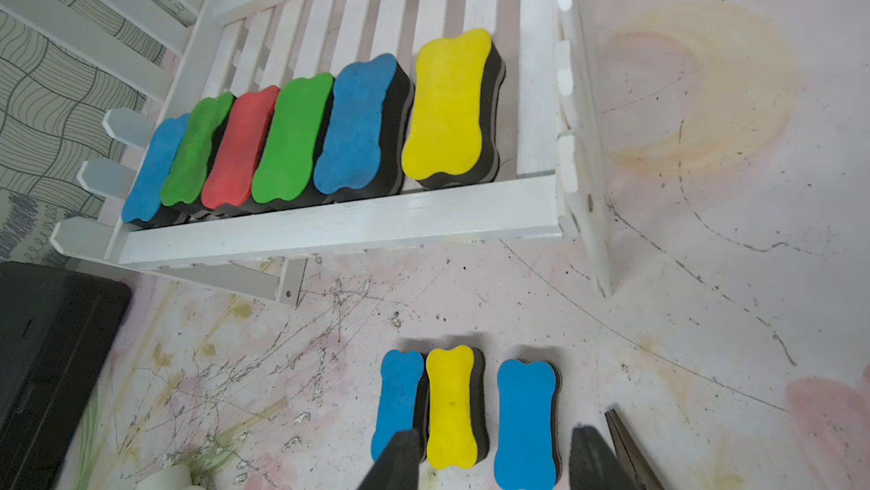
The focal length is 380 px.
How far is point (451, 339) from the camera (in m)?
0.294
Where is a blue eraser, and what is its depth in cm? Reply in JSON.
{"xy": [527, 459], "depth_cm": 23.1}
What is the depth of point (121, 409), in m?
0.402
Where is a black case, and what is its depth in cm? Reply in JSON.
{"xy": [49, 314], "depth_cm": 39.7}
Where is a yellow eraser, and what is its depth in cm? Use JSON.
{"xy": [455, 445], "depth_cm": 24.7}
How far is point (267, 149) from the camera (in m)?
0.202
